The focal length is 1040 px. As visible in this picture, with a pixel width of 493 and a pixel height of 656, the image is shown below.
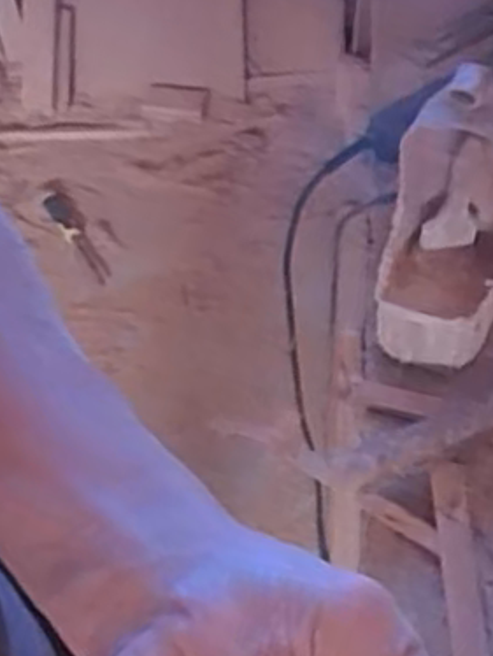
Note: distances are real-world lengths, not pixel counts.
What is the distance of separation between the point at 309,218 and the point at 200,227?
0.21 m

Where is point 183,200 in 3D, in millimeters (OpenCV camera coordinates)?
(-126, -257, 2108)

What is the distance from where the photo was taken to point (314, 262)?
195.1 centimetres

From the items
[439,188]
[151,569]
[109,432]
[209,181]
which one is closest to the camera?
[151,569]

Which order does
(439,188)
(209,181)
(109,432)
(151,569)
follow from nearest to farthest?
(151,569) < (109,432) < (439,188) < (209,181)

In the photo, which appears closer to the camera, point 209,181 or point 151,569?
point 151,569

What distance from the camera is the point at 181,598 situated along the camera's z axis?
1.032ft

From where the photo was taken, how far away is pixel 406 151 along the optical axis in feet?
2.79

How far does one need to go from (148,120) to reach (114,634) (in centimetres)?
198.9

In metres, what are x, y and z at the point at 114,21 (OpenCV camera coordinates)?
(-0.278, -0.650, 2.219)

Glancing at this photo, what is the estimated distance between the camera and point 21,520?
349 millimetres

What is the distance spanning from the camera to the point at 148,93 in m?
2.25

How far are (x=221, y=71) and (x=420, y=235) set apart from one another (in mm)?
1391

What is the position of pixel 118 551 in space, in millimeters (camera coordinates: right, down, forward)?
(-40, 70, 335)

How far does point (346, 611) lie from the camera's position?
28.9cm

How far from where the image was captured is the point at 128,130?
2.21m

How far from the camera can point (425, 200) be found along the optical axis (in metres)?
0.93

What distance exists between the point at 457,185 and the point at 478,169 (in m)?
0.03

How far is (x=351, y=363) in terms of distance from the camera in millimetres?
911

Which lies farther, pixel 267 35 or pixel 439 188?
pixel 267 35

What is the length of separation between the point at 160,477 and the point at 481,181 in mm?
587

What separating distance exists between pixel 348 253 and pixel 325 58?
121.3 cm
